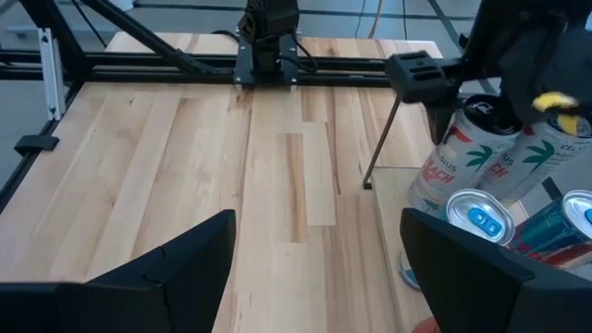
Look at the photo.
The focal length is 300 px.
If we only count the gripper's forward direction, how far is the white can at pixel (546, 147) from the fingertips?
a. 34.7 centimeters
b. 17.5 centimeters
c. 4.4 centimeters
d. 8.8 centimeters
b
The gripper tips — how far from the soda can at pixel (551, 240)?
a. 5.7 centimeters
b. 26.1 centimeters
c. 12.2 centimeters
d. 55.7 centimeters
b
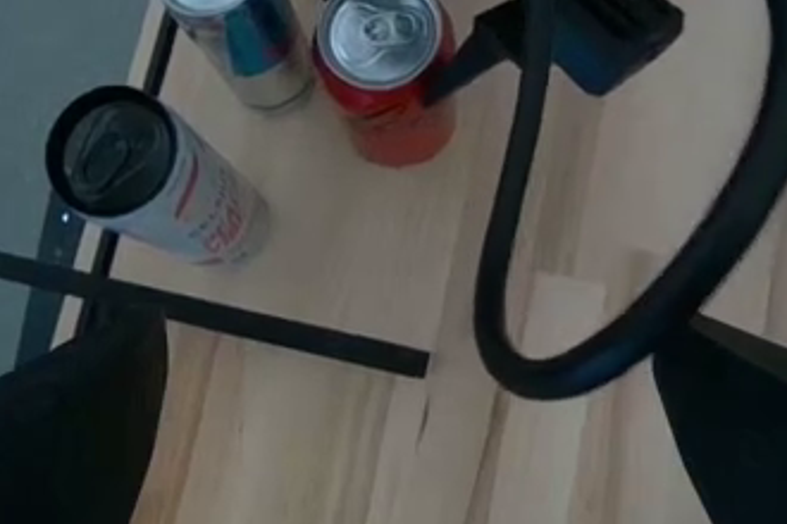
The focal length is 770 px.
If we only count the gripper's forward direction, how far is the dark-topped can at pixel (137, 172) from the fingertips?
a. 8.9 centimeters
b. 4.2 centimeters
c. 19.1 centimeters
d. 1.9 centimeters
c
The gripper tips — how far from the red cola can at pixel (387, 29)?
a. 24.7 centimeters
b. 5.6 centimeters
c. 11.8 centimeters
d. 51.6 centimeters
a
